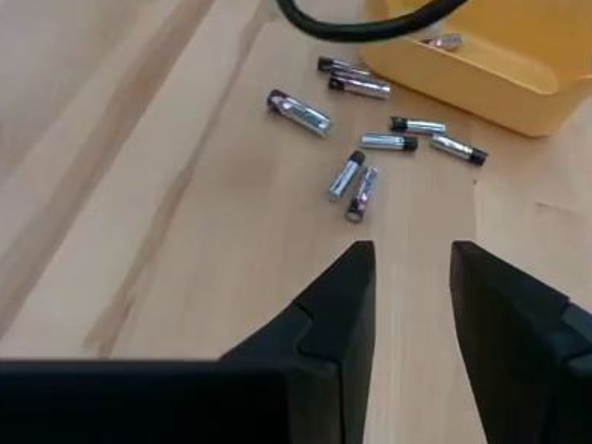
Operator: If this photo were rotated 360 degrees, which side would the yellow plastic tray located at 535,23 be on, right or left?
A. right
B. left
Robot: A. right
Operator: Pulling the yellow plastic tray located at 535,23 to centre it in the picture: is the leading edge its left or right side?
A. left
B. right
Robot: A. left
